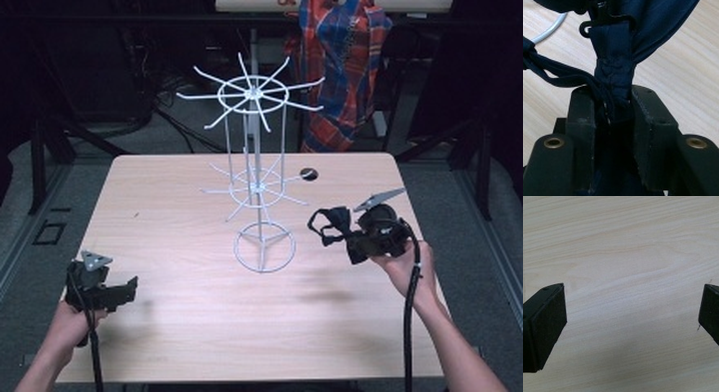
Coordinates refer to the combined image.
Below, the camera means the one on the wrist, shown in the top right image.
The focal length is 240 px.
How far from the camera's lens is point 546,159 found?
0.202 ft

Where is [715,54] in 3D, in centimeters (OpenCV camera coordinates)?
(9.8, -4.6, 26.6)

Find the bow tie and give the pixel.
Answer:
(617, 23)

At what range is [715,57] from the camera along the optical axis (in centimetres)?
26.5

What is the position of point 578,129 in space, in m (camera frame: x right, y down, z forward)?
(-0.013, 0.010, 0.074)

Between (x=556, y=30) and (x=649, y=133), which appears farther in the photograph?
(x=556, y=30)

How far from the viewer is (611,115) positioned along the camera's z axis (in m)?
0.092

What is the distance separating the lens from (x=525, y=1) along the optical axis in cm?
24.7

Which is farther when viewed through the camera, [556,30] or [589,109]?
[556,30]

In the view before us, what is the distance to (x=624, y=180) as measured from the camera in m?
0.092

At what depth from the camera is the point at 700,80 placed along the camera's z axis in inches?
10.03

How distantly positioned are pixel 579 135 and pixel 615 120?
0.070 feet

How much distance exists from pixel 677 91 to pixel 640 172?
0.567ft

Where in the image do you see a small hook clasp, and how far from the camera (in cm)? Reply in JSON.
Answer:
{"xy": [594, 23], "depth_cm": 8.8}

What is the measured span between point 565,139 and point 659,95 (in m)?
0.180

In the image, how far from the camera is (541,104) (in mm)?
220

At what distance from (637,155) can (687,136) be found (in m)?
0.020

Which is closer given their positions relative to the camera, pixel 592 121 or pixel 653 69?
pixel 592 121

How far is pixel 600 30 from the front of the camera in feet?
0.282
